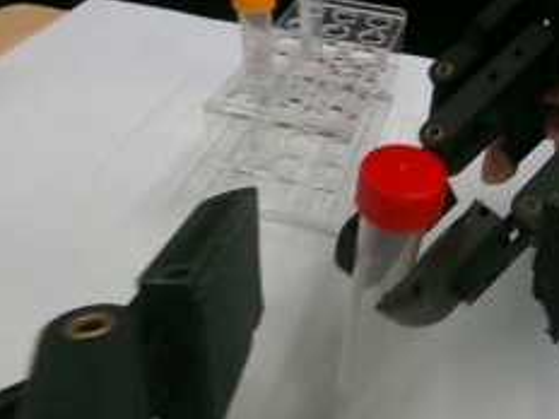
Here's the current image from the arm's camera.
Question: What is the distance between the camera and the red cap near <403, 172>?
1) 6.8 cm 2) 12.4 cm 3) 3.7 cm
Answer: 2

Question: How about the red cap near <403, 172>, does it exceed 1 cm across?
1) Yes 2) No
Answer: 1

